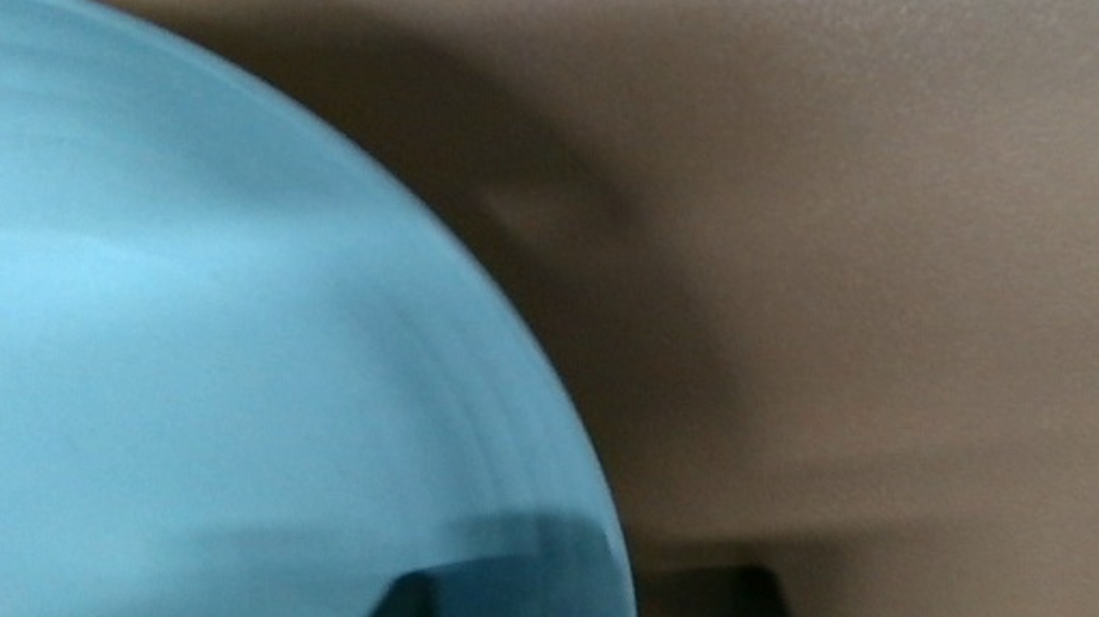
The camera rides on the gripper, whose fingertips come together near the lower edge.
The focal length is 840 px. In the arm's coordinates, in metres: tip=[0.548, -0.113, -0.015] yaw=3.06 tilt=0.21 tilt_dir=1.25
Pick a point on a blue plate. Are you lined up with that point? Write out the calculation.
Blue plate: pixel (245, 395)
Spot straight below the gripper: (587, 604)
Error right in the picture ≈ -0.050 m
Error up in the picture ≈ 0.054 m
Picture right, in the arm's axes = (cos(yaw), sin(yaw)) = (cos(3.06), sin(3.06)) = (-0.997, 0.082)
Picture up, in the arm's axes = (-sin(yaw), cos(yaw)) = (-0.082, -0.997)
Move = error right · picture right + error up · picture up = -0.050 · (-0.997, 0.082) + 0.054 · (-0.082, -0.997) = (0.045, -0.058) m
New position = tip + move = (0.548, -0.113) + (0.045, -0.058) = (0.593, -0.171) m
Distance to move = √(0.045² + (-0.058)²) = 0.073 m
Lined up (within 0.02 m)? 0.073 ≥ 0.02, so no
